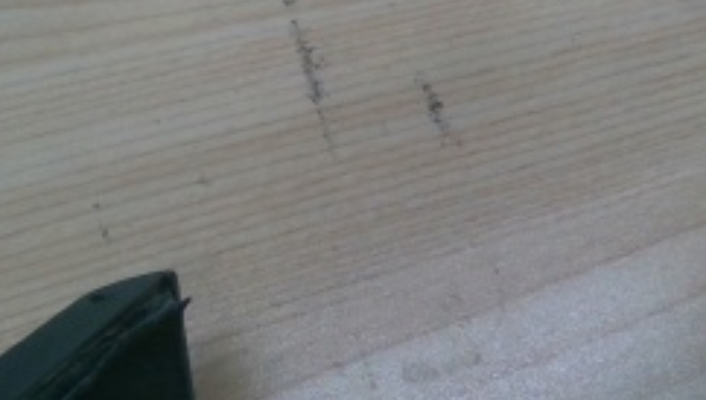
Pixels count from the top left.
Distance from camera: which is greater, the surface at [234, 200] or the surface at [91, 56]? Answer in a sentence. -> It's the surface at [91, 56].
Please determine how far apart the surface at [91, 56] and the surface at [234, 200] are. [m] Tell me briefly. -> About 0.048 m.
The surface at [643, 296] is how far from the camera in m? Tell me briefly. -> Looks like 0.102 m.
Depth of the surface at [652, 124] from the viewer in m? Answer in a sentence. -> It's about 0.120 m away.
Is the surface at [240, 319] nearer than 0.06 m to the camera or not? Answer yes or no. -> No.
